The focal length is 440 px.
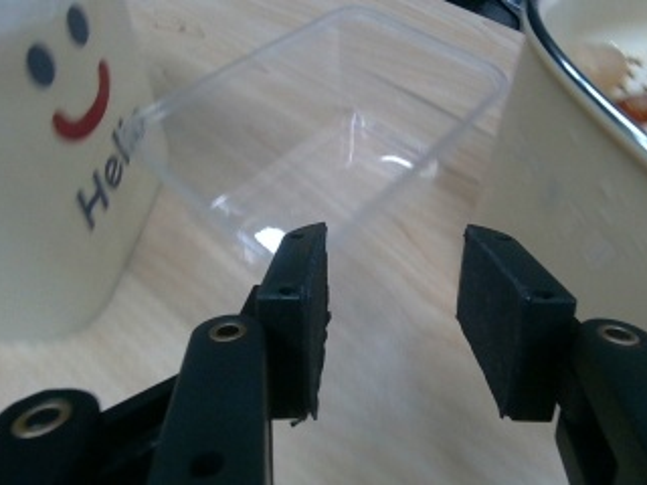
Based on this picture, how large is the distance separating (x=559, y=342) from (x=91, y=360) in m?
0.195

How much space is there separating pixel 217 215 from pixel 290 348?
0.185 metres

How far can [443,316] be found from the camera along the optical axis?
0.693 ft

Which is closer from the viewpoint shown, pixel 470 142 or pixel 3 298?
pixel 3 298

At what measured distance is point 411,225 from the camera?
245mm

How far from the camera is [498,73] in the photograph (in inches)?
13.10

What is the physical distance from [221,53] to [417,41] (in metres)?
0.159

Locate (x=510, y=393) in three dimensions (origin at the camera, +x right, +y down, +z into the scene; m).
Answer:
(0.034, 0.027, 0.076)

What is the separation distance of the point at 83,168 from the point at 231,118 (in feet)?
0.441

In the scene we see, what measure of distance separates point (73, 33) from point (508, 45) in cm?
32.8

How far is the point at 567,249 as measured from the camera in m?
0.142

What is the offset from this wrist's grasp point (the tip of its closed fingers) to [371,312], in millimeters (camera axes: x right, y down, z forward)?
(7, 27, 101)

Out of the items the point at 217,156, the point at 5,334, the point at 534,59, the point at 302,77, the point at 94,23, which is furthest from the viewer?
the point at 302,77

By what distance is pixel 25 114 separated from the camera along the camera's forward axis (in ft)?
0.474

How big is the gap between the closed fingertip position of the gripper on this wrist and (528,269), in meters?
0.039

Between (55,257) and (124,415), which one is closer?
(124,415)

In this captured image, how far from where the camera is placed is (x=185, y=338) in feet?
0.676

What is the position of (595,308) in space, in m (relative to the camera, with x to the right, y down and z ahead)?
(0.091, 0.022, 0.141)

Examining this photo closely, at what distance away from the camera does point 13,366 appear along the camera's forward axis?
19.9cm

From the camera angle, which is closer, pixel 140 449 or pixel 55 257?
pixel 140 449

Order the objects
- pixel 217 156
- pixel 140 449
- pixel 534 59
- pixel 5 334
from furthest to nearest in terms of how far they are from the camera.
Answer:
pixel 217 156 > pixel 5 334 > pixel 534 59 > pixel 140 449

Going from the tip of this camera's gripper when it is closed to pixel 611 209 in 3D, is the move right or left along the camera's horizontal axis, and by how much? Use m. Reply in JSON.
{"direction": "right", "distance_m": 0.066}

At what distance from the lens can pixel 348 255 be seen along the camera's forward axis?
0.765 ft

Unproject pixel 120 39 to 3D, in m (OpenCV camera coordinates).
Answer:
(-0.089, -0.089, 0.197)

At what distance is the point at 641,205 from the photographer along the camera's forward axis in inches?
4.35

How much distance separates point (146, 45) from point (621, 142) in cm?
34.6

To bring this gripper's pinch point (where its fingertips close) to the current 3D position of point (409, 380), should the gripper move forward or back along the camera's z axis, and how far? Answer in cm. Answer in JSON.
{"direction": "forward", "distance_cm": 8.1}
